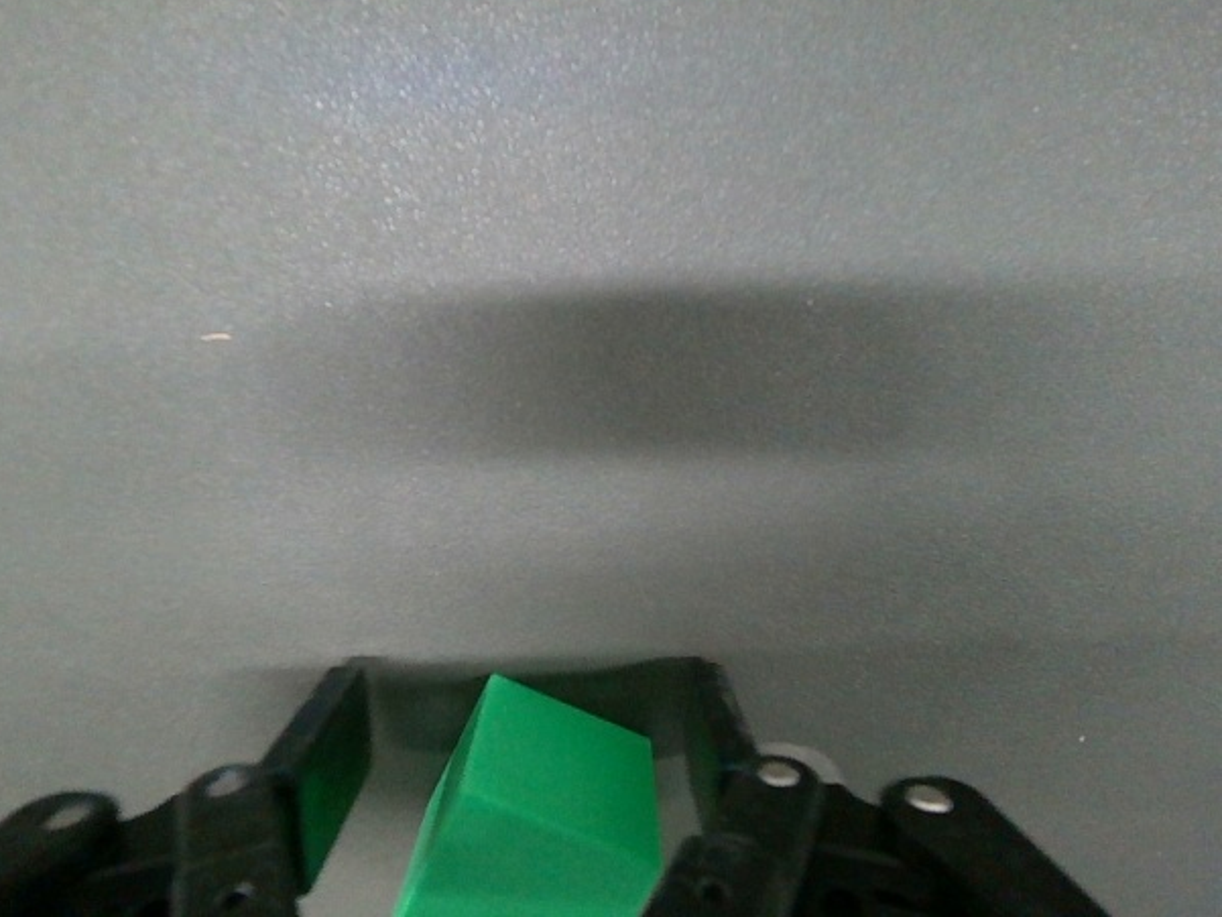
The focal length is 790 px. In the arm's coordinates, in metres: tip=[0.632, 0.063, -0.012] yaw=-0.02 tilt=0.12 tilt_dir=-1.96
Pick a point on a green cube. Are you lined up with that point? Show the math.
Green cube: at (533, 824)
Spot straight below the gripper: (528, 735)
Error right in the image ≈ 0.006 m
Error up in the image ≈ 0.010 m (measured parallel to the ground, though from here the point appears below the landing spot)
Image right, in the arm's axes = (cos(yaw), sin(yaw)) = (cos(-0.02), sin(-0.02)) = (1.000, -0.020)
Image up, in the arm's axes = (-sin(yaw), cos(yaw)) = (0.020, 1.000)
Move = error right × image right + error up × image up = 0.006 × (1.000, -0.020) + 0.010 × (0.020, 1.000) = (0.006, 0.010) m
Goal = tip + move = (0.632, 0.063) + (0.006, 0.010) = (0.638, 0.073) m
Length of the move = √(0.006² + 0.010²) = 0.012 m
Lined up (within 0.02 m)? 0.012 < 0.02, so yes
